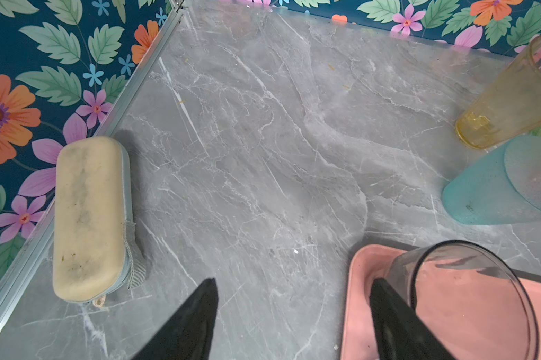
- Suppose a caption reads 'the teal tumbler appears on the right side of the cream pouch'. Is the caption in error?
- no
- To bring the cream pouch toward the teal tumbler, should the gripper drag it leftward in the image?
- no
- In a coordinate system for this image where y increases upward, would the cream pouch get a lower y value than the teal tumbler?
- yes
